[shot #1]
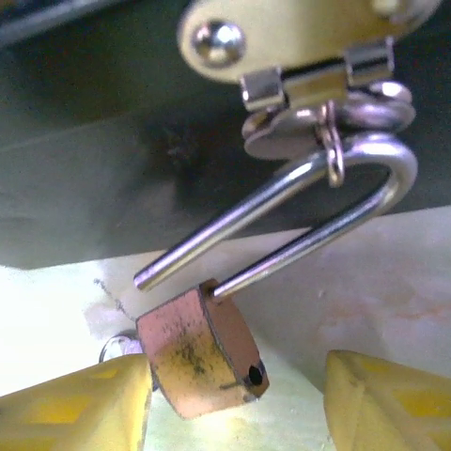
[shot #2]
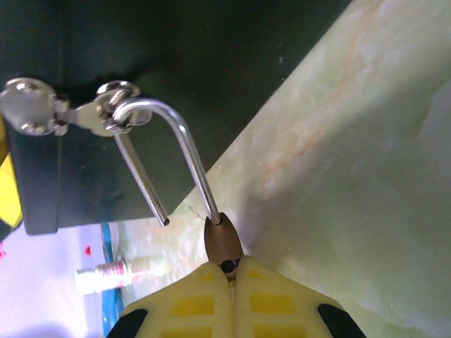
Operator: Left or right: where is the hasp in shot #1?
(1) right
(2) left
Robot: 1
